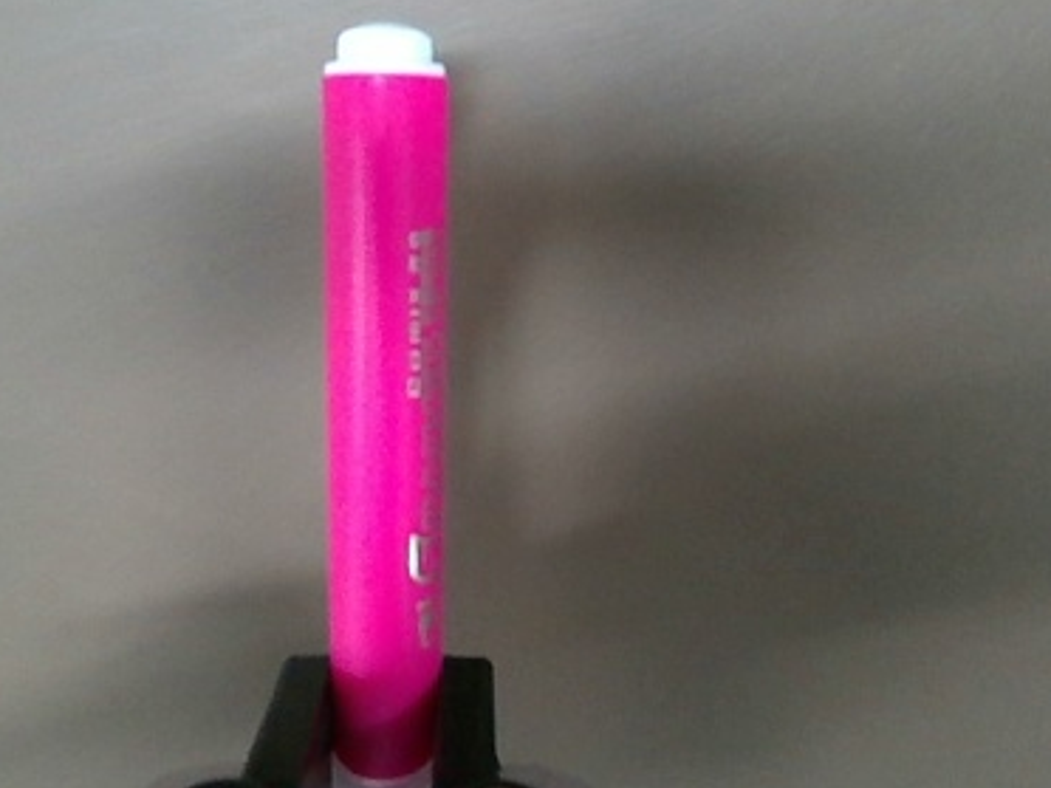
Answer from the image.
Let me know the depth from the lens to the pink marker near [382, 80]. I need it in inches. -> 4.8in.
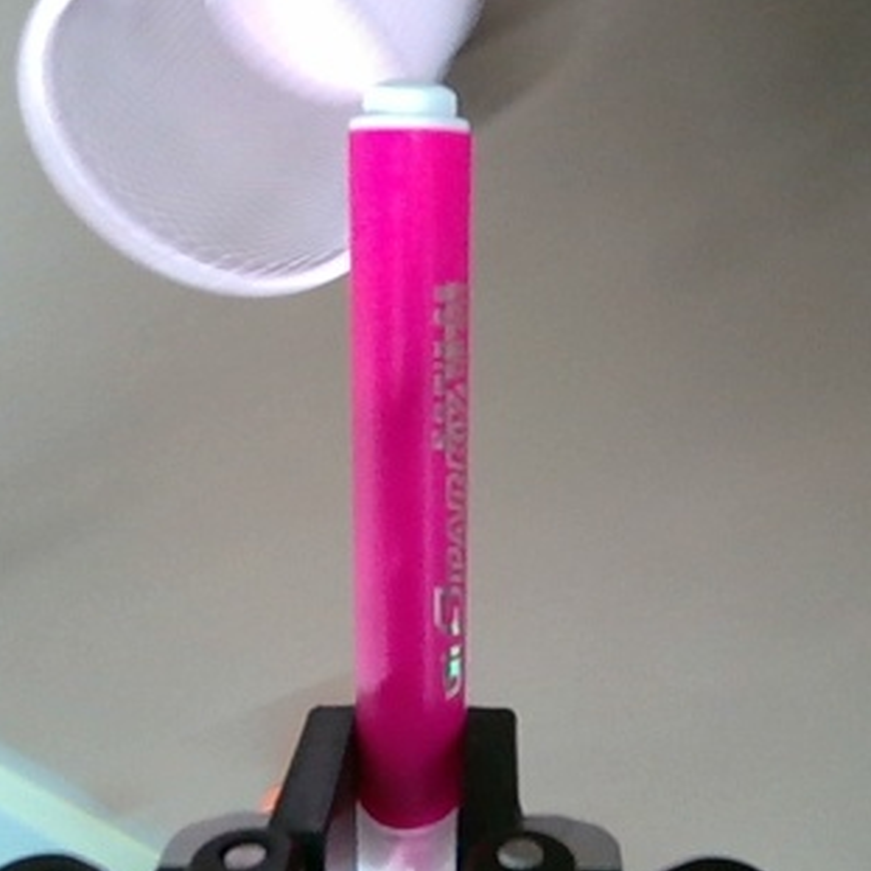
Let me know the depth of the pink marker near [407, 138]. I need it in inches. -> 4.9in.
